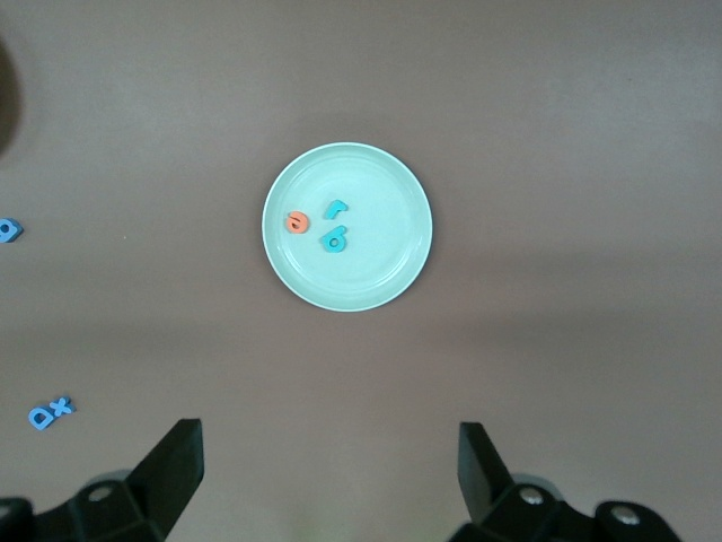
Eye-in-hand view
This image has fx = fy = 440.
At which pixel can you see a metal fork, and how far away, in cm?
No metal fork in view, so I can't say.

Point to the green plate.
384,265

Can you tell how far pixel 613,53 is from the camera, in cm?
About 48.3cm from the camera.

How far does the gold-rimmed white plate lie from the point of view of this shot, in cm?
There isn't a gold-rimmed white plate in this view.

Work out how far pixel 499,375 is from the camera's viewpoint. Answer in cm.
57.5cm or so.

